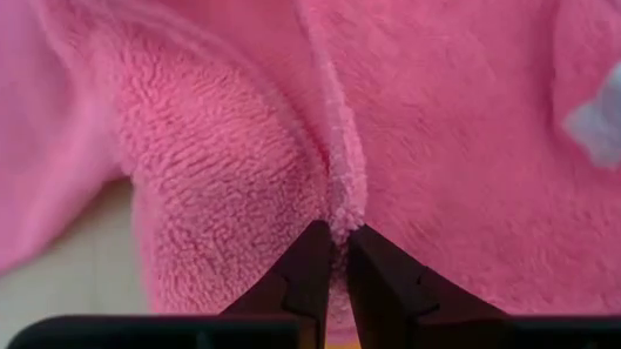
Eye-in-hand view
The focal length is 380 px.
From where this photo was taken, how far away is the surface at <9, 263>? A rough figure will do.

About 14 centimetres.

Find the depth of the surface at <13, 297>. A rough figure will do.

14 centimetres.

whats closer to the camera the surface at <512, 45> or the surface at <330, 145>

The surface at <330, 145>, I think.

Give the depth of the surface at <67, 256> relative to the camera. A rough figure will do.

Somewhere near 14 centimetres.

